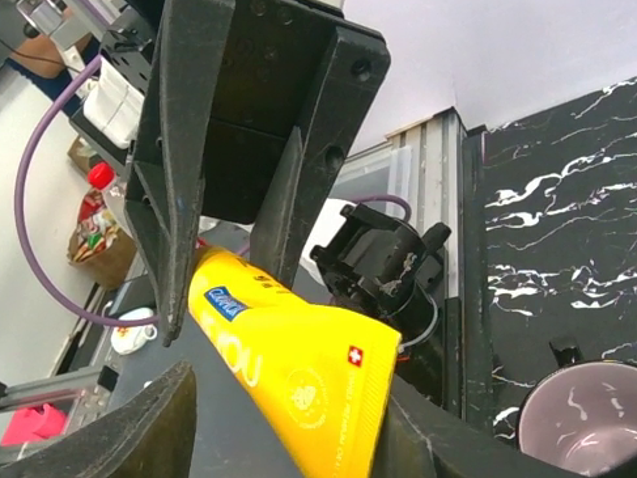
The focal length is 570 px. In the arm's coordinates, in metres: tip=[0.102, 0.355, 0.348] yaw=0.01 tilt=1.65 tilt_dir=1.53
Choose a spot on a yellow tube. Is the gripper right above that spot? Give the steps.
Yellow tube: at (309, 354)
Going straight down, the gripper lands at: (277, 367)
Offset right in the picture ≈ 0.019 m
Offset up in the picture ≈ -0.015 m (measured parallel to the ground, though from here the point appears above the landing spot)
Picture right, in the arm's axes = (cos(yaw), sin(yaw)) = (cos(0.01), sin(0.01)) = (1.000, 0.010)
Picture up, in the arm's axes = (-sin(yaw), cos(yaw)) = (-0.010, 1.000)
Move = offset right × picture right + offset up × picture up = 0.019 × (1.000, 0.010) + (-0.015) × (-0.010, 1.000) = (0.019, -0.015) m
Target = tip + move = (0.102, 0.355) + (0.019, -0.015) = (0.121, 0.340) m
Distance to move = √(0.019² + (-0.015)²) = 0.024 m
Lined up (within 0.02 m)? 0.024 ≥ 0.02, so no
